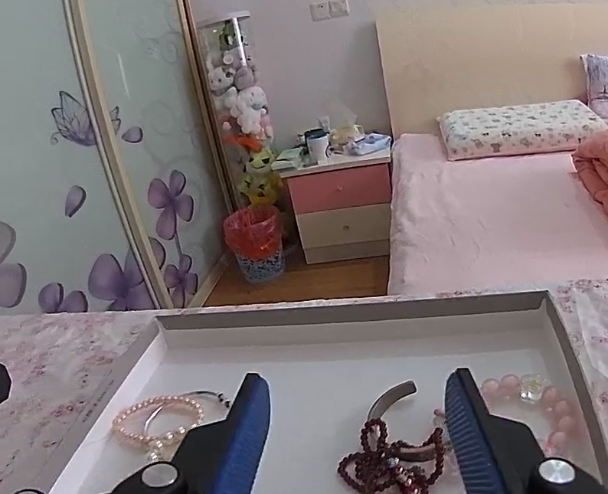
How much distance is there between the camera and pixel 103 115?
148.3 cm

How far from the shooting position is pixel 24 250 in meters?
1.147

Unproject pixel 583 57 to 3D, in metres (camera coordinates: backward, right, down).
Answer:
(-1.700, 1.207, -0.861)

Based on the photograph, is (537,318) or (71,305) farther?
(71,305)

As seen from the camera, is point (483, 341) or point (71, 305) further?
point (71, 305)

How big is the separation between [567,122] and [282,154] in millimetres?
1236

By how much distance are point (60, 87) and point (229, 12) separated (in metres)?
1.070

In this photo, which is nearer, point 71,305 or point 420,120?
point 71,305

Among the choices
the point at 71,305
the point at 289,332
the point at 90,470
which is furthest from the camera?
the point at 71,305

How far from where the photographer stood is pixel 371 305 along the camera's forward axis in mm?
352

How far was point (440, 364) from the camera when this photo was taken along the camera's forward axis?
0.314 metres

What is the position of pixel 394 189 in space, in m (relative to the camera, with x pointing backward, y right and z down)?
(-1.641, 0.318, -0.204)

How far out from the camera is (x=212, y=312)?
0.391m

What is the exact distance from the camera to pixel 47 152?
126.2cm

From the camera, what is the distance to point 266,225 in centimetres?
203.3

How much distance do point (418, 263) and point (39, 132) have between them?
1.141 meters

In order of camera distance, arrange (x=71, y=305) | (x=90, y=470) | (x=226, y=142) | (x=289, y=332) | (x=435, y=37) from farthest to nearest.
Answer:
(x=226, y=142), (x=435, y=37), (x=71, y=305), (x=289, y=332), (x=90, y=470)

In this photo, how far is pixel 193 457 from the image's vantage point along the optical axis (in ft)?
0.283

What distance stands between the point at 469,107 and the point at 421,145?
0.322m

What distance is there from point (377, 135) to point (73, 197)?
132.7cm

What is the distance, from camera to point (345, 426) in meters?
0.284

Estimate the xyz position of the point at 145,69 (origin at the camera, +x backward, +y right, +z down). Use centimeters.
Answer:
(-177.3, -66.5, -72.5)

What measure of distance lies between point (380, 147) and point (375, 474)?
1854 mm
